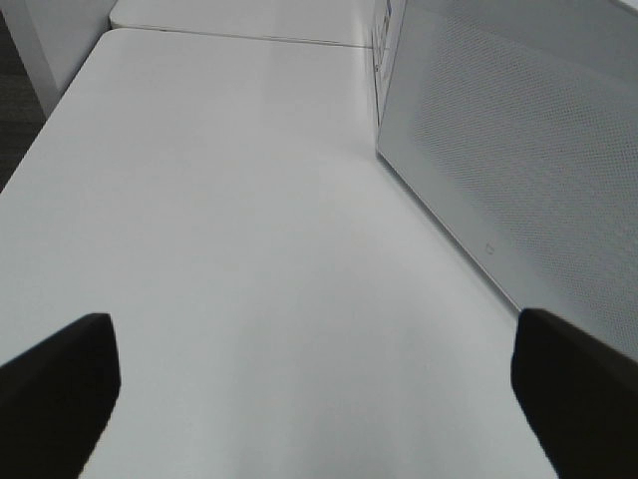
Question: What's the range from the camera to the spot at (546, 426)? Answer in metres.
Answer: About 0.108 meters from the camera.

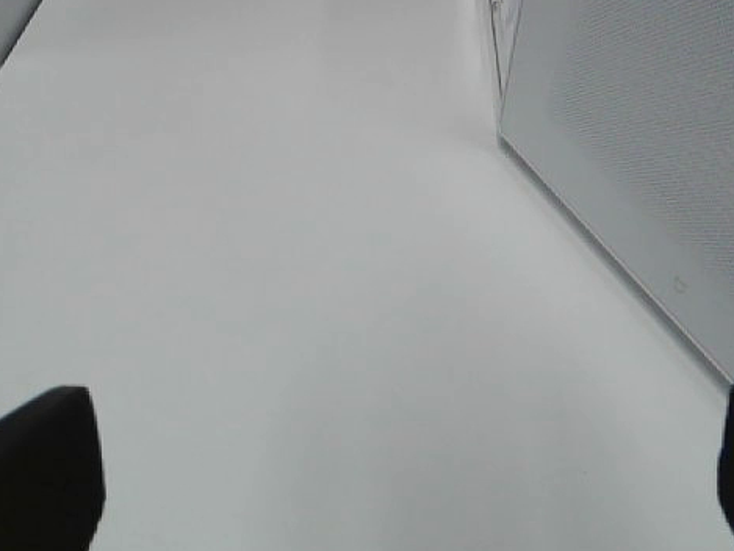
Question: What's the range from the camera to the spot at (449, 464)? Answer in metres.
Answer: About 0.364 meters from the camera.

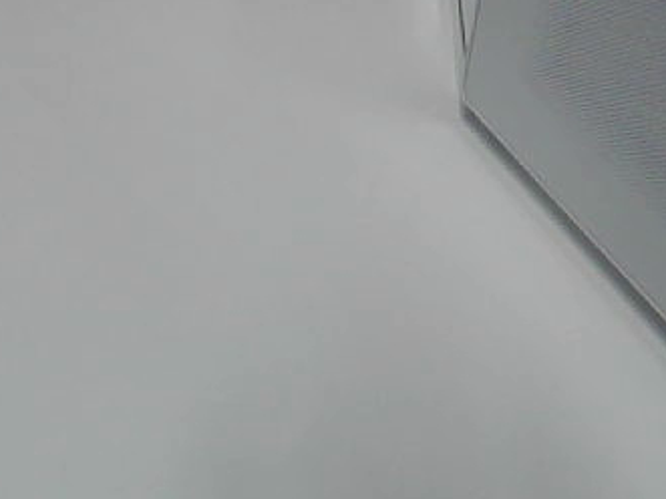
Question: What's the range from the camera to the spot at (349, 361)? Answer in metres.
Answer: About 0.411 meters from the camera.

